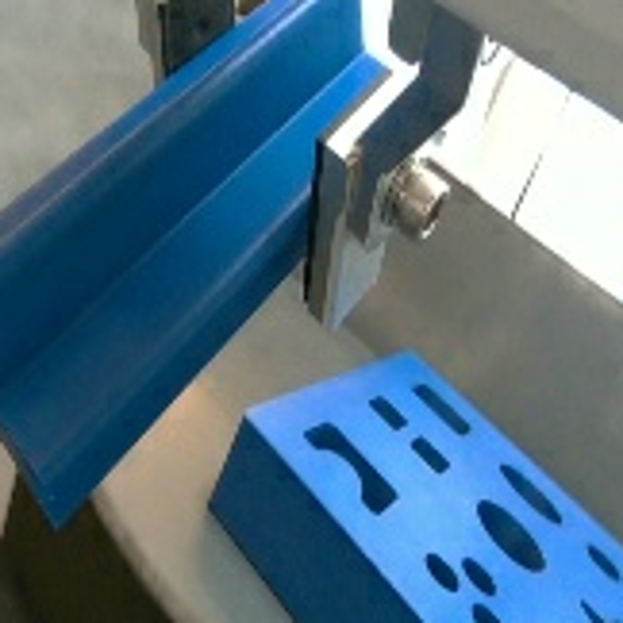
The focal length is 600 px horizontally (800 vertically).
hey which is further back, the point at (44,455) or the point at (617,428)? The point at (617,428)
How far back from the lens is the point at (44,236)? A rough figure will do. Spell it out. Ten centimetres
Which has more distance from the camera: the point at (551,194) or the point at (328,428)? The point at (551,194)
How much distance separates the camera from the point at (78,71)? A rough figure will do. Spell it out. Forty-four centimetres
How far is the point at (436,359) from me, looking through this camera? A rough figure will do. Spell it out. Fifty-eight centimetres
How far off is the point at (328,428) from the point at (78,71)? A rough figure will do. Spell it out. Twenty-eight centimetres
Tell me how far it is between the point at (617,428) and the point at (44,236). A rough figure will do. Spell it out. Fifty-two centimetres
